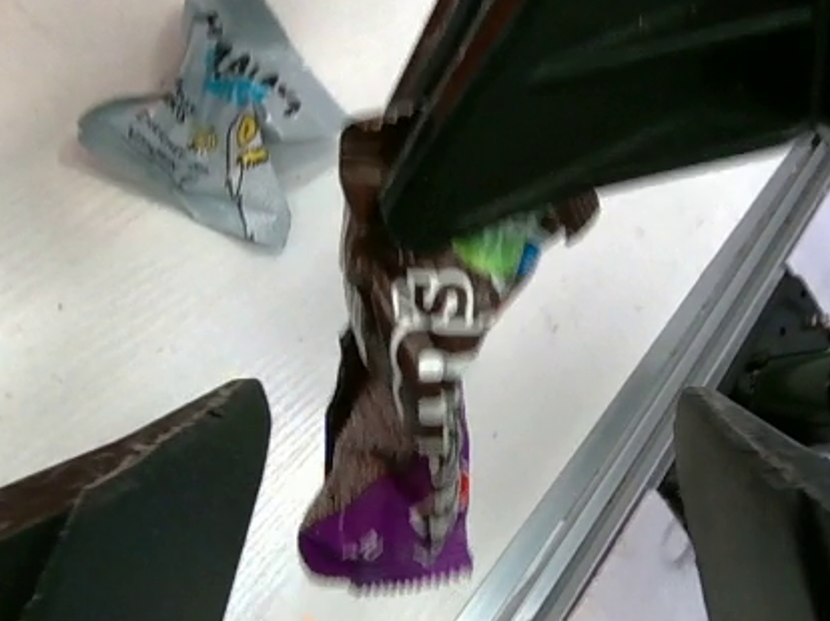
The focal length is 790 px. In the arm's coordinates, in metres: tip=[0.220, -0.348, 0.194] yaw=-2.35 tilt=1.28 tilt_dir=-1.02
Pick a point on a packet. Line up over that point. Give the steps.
Packet: pixel (395, 427)
Spot straight below the gripper: (467, 402)
Error right in the picture ≈ -0.009 m
Error up in the picture ≈ -0.005 m
Picture right, in the arm's axes = (cos(yaw), sin(yaw)) = (cos(-2.35), sin(-2.35)) = (-0.703, -0.711)
Picture up, in the arm's axes = (-sin(yaw), cos(yaw)) = (0.711, -0.703)
Move = error right × picture right + error up × picture up = -0.009 × (-0.703, -0.711) + (-0.005) × (0.711, -0.703) = (0.003, 0.010) m
Target = tip + move = (0.220, -0.348) + (0.003, 0.010) = (0.223, -0.338) m
Length of the move = √(0.003² + 0.010²) = 0.010 m
Lined up before moving (within 0.02 m)? 0.010 < 0.02, so yes
